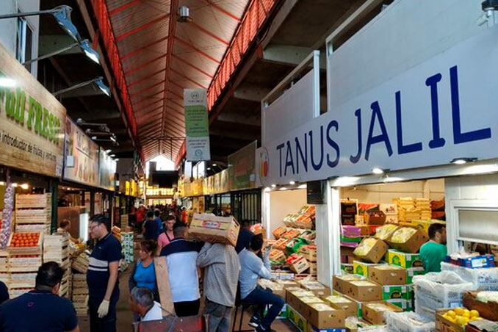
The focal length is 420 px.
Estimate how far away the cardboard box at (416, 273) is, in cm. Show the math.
Edges: (407, 273), (425, 273)
Physical size ≈ 27.2 cm
Apparent size = 425 − 407 = 18 px
Depth = focal length × physical size ÷ apparent size = 420 × 27.2 ÷ 18 = 634.7 cm
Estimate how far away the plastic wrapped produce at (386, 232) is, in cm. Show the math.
Edges: (376, 229), (397, 228)
Physical size ≈ 37.0 cm
Apparent size = √((397 − 376)² + (229 − 228)²) = 21 px
Depth = focal length × physical size ÷ apparent size = 420 × 37.0 ÷ 21 = 740.0 cm
